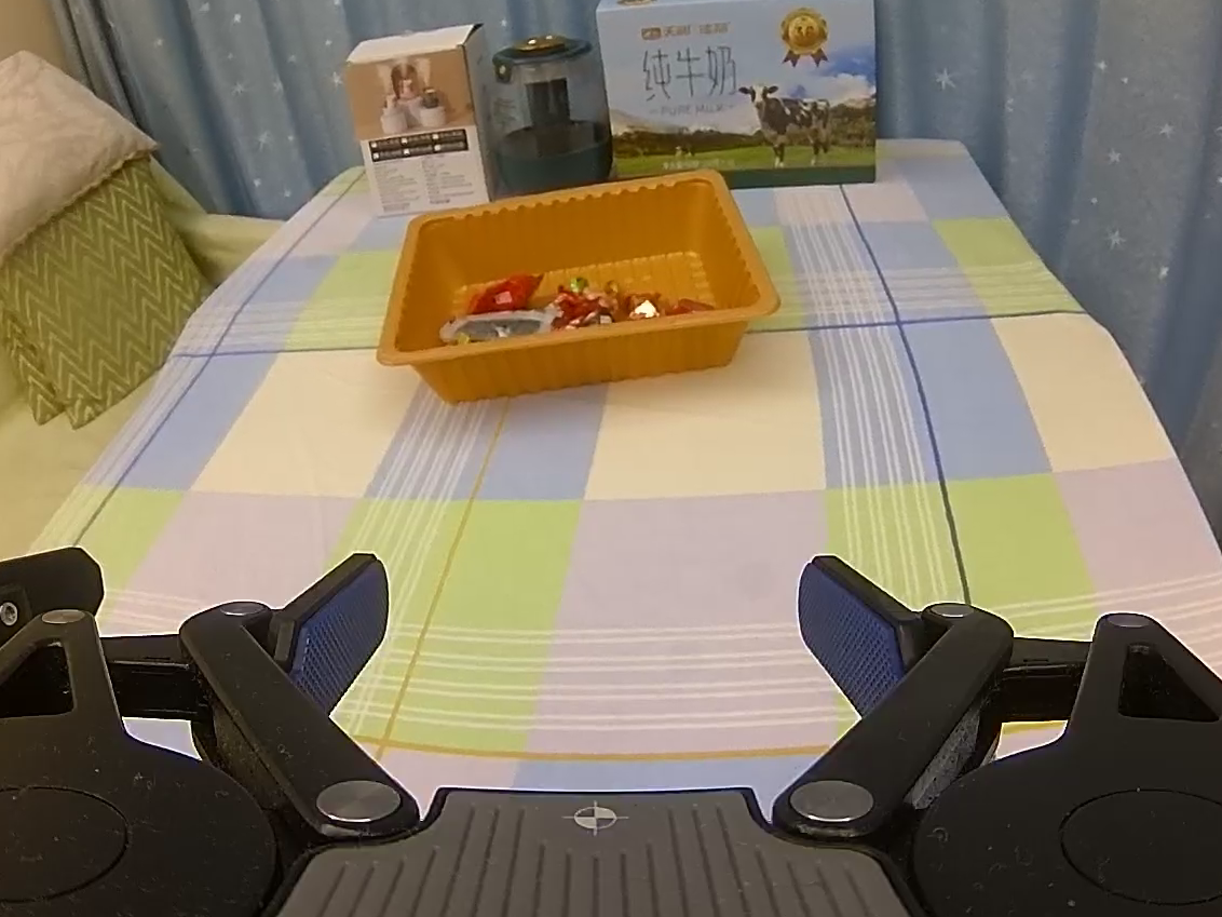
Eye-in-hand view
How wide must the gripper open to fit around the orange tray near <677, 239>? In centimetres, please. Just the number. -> 27.2
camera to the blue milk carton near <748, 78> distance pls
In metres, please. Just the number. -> 0.750
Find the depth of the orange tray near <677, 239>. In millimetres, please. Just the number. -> 693
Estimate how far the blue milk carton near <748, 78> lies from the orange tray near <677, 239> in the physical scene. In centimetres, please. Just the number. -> 20.1
